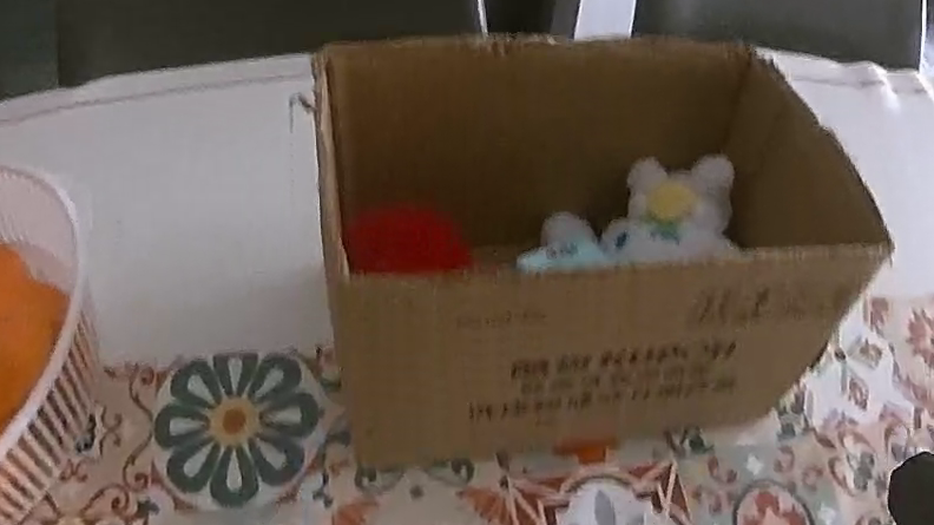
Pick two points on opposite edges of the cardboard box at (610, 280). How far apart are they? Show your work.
Real span ≈ 20.0 cm
Edge pixels: (586, 42), (626, 435)
Apparent span = √((626 - 586)² + (435 - 42)²) = 395 px
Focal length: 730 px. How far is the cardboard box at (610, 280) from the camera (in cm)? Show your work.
Depth = focal length · real span / apparent span = 730 · 20.0 / 395 = 37.0 cm
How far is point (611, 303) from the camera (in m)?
0.264
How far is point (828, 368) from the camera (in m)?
0.418
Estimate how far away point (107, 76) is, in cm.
54.3
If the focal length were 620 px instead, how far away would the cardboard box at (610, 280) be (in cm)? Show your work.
Depth = focal length · real span / apparent span = 620 · 20.0 / 395 = 31.4 cm
